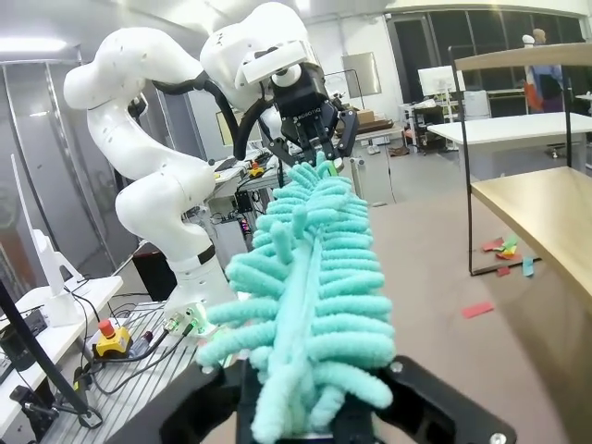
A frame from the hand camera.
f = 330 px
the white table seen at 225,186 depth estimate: 242 cm.
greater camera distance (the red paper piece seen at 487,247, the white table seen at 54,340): The white table.
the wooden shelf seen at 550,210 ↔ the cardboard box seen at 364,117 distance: 200 cm.
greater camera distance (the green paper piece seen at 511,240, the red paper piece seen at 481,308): The green paper piece.
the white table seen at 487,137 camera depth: 137 cm.
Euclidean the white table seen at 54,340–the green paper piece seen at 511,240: 109 cm.
